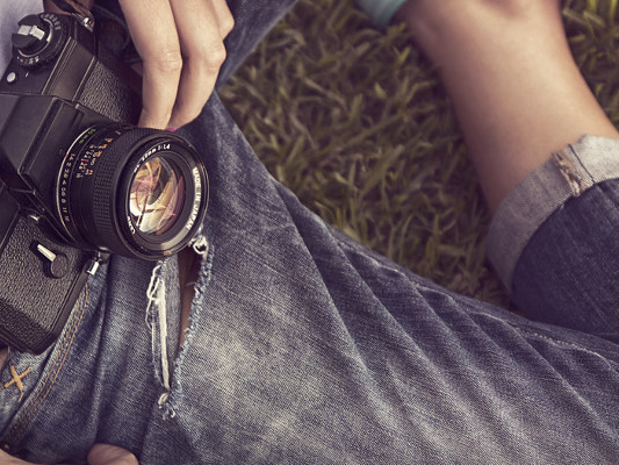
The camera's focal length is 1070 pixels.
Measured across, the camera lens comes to 0.06 m.
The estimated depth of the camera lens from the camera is 0.44 m.
